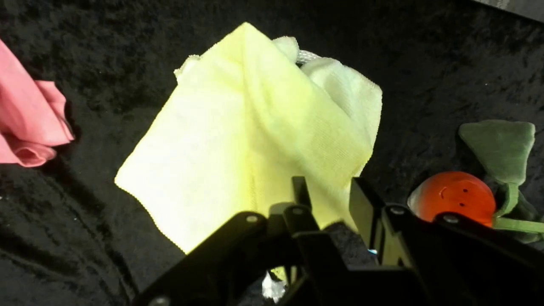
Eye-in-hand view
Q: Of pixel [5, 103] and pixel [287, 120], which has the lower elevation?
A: It's pixel [5, 103].
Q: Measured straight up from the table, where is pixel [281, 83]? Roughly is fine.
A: It's 8 centimetres up.
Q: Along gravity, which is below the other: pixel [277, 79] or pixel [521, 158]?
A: Pixel [521, 158] is lower.
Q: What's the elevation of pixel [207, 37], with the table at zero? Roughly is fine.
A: It's 0 centimetres up.
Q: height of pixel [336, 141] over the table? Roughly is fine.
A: It's 8 centimetres up.
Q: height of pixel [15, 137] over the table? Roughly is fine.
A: Its height is 4 centimetres.
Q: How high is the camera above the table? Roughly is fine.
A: It's 33 centimetres up.
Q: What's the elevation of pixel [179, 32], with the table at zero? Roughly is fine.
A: Its height is 0 centimetres.
